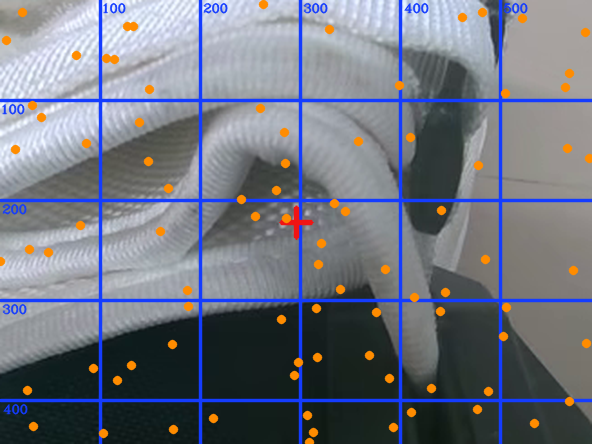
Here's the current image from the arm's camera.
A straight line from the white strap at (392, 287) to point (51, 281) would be 4.3 cm long.
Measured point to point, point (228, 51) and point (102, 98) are 1.5 cm apart.
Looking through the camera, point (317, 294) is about 7.8 cm away.
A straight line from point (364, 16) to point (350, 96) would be 0.9 cm long.
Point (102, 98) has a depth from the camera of 7.8 cm.
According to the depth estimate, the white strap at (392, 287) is 6.7 cm from the camera.
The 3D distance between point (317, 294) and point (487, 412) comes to 2.4 cm.
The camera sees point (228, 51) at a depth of 7.3 cm.
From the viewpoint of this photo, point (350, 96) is 6.8 cm away.
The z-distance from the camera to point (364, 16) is 7.1 cm.
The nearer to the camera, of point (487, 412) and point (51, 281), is point (487, 412).
